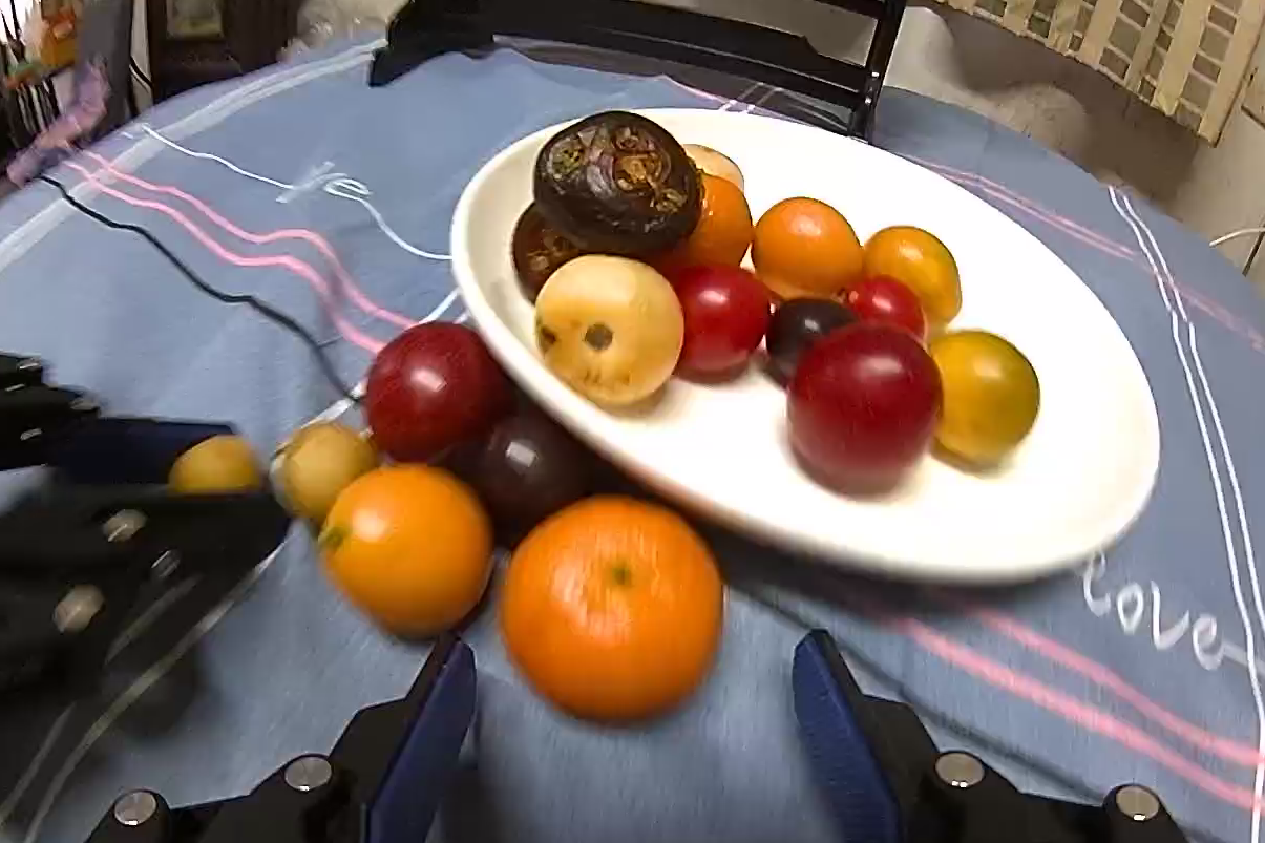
If a ripple spread out evenly in all directions from the camera, which object would it pass second, the big orange seen at (613, 589) or the red tomato seen at (724, 304)?
A: the big orange
B: the red tomato
-> B
If a horizontal line sweeps down the photo from its top edge, which would it touch first, the big orange seen at (613, 589) or the red tomato seen at (724, 304)?
A: the red tomato
B: the big orange
-> A
Would an on-camera flash light the big orange seen at (613, 589) less strongly than the red tomato seen at (724, 304)?
A: yes
B: no
-> B
